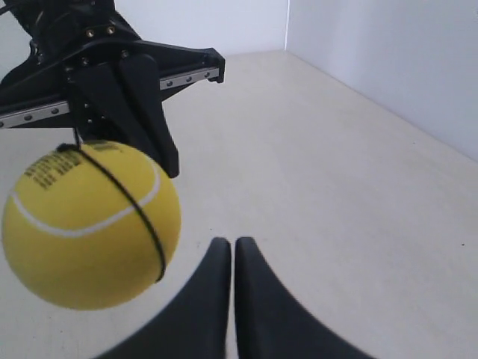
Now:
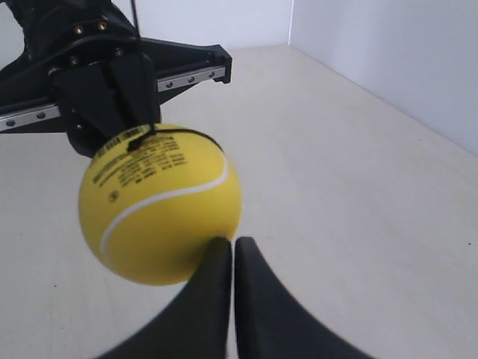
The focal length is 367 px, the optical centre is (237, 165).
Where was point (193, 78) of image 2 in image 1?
[190, 77]
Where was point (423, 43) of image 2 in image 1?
[417, 47]
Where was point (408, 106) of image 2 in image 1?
[403, 109]
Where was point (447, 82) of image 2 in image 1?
[440, 85]
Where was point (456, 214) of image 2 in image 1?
[450, 215]
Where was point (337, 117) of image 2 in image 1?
[333, 120]
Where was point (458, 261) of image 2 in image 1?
[451, 261]
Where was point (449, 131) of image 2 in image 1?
[443, 133]
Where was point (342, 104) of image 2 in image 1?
[337, 107]
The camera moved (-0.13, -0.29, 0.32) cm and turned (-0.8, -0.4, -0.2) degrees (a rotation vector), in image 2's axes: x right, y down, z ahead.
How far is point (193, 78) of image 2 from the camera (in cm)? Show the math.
Same point in image 1: (190, 77)
Lens distortion: small
Corrected for the turn = (190, 77) rotated by (0.8, 0.4, 0.2) degrees = (193, 71)
Shift in y = 71 - 78 = -7 px, too small to triangulate
Estimated depth ~ 21.7 cm
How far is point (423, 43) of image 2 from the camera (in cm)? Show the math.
Same point in image 1: (417, 47)
Lens distortion: small
Corrected for the turn = (417, 47) rotated by (0.8, 0.4, 0.2) degrees = (421, 42)
Shift in x = 421 - 423 = -2 px, too small to triangulate
Estimated depth ~ 52.6 cm
